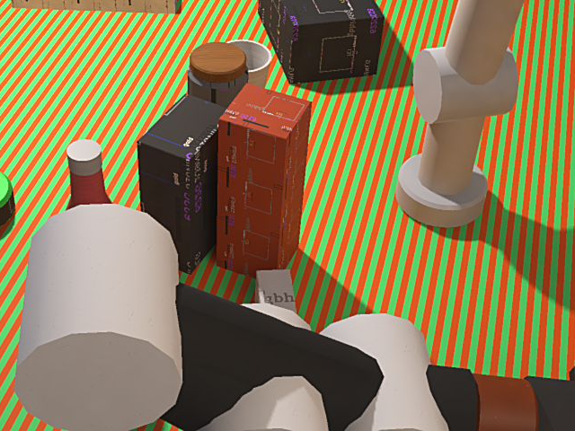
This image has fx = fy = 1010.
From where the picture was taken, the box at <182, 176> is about 1001 mm away.
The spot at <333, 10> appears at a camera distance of 1333 mm.
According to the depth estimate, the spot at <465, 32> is 1010 mm from the camera.
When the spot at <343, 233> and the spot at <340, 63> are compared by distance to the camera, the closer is the spot at <343, 233>.
